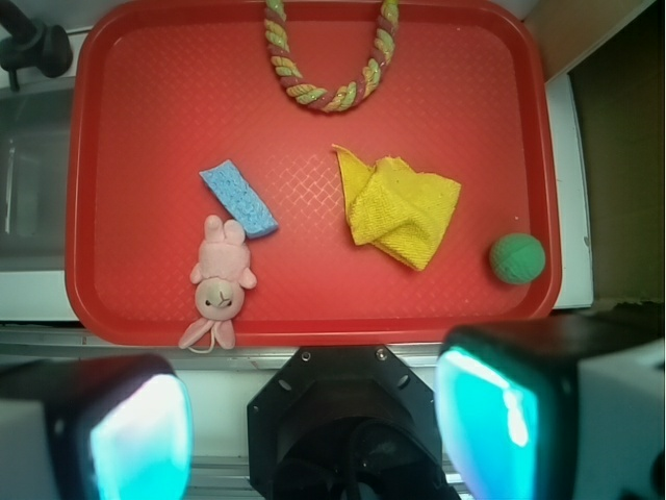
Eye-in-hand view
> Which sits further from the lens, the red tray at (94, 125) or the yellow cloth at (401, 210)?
red tray
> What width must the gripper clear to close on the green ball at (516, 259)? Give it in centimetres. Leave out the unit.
4.5
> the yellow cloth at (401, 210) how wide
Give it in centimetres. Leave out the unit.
8.9
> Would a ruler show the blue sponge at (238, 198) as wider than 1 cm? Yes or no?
Yes
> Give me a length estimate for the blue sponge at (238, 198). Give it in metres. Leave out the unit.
0.067
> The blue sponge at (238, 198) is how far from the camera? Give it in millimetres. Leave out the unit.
262
